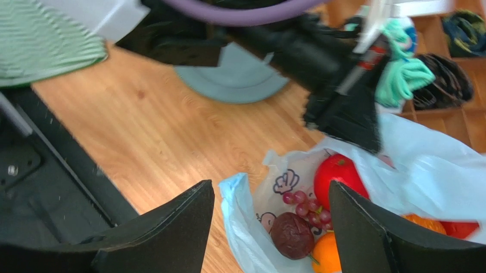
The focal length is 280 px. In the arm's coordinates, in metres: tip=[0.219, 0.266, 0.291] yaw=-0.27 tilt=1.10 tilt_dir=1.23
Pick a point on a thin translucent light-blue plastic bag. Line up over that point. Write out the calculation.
Thin translucent light-blue plastic bag: pixel (440, 181)
Spot straight below the gripper: (248, 205)
Gap right in the image: about 0.136 m
Gap up in the image: about 0.008 m
Image right, in the arm's axes = (cos(yaw), sin(yaw)) = (cos(-0.27), sin(-0.27)) = (0.964, -0.267)
Image up, in the arm's axes = (-sin(yaw), cos(yaw)) = (0.267, 0.964)
Move = gap right * image right + gap up * image up = 0.136 * (0.964, -0.267) + 0.008 * (0.267, 0.964) = (0.133, -0.029) m
Goal = tip + move = (0.219, 0.266) + (0.133, -0.029) = (0.352, 0.237) m
Distance to move = sqrt(0.133^2 + (-0.029)^2) = 0.136 m
Lined up before the move (within 0.02 m)? 0.136 >= 0.02, so no
